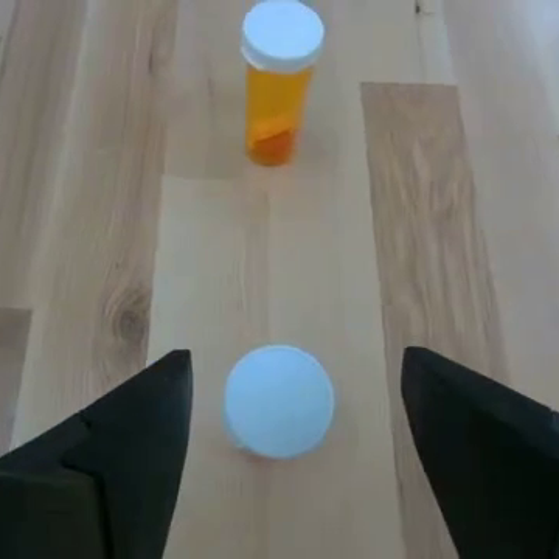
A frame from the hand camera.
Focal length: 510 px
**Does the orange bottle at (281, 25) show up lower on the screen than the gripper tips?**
no

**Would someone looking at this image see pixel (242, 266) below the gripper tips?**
no

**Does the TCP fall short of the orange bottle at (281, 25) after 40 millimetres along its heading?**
yes

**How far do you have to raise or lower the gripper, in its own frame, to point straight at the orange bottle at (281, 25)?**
up: 79 millimetres

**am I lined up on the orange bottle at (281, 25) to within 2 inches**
no

